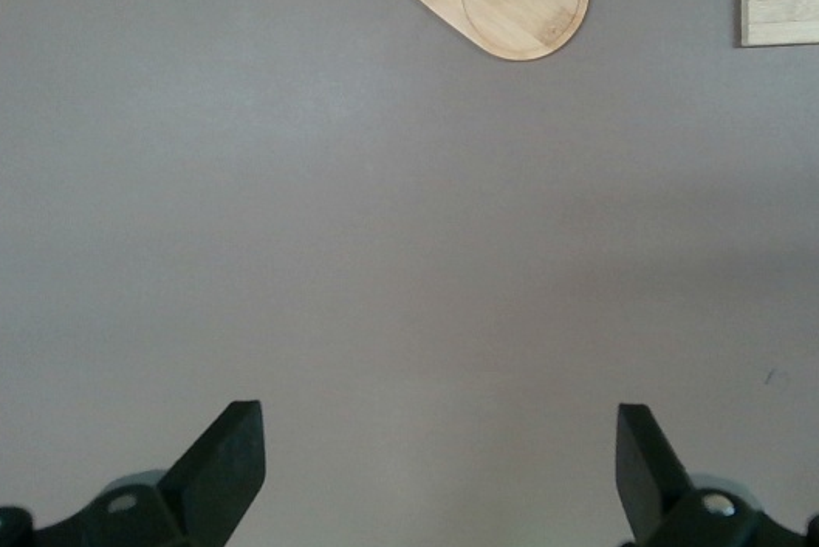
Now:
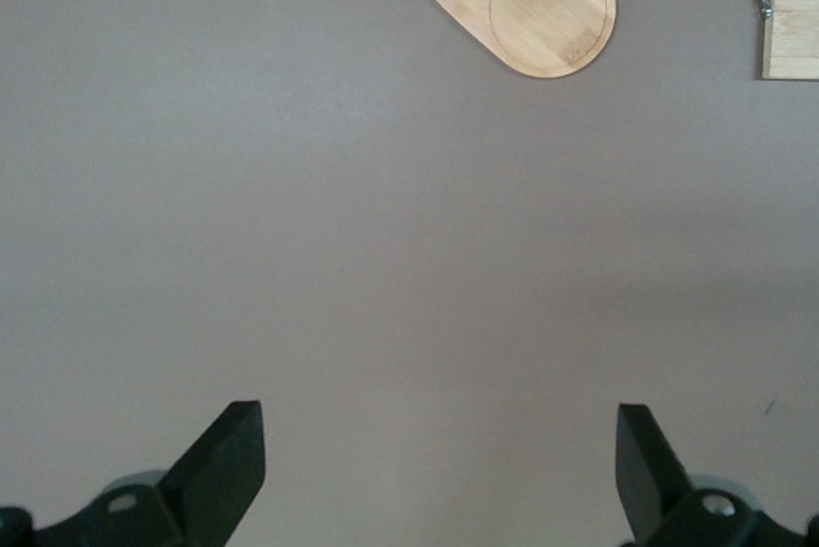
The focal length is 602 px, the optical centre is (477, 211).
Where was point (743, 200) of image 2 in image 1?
[730, 170]
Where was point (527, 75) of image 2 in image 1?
[505, 58]
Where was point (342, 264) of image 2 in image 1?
[333, 260]
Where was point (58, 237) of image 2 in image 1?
[49, 253]
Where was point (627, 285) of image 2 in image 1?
[619, 263]
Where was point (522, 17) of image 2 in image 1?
[495, 1]
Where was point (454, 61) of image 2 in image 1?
[430, 49]
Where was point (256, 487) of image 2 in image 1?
on the gripper
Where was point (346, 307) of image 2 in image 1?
[340, 303]
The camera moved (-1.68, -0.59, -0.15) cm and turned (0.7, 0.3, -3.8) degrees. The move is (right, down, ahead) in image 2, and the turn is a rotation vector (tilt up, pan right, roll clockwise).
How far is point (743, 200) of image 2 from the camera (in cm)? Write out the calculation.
Same point in image 1: (730, 170)
Lens distortion: small
Without the rotation = (730, 170) rotated by (-0.7, -0.3, 3.8) degrees = (728, 194)
Shift in x = 728 - 743 = -15 px
Pixels from centre = 728 - 477 = 251 px
Depth = (focal length * move right - pixels from centre * move ahead) / shift = (602 * (-1.68) - 251 * (-0.15)) / (-15) = (-1011.36 - (-37.65)) / (-15) = -973.71 / (-15) = 64.9 cm
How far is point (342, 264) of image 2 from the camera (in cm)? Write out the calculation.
Same point in image 1: (333, 260)
Lens distortion: small
Without the rotation = (333, 260) rotated by (-0.7, -0.3, 3.8) degrees = (326, 258)
Shift in x = 326 - 342 = -16 px
Pixels from centre = 326 - 477 = -151 px
Depth = (focal length * move right - pixels from centre * move ahead) / shift = (602 * (-1.68) - (-151) * (-0.15)) / (-16) = (-1011.36 - 22.65) / (-16) = -1034.01 / (-16) = 64.6 cm
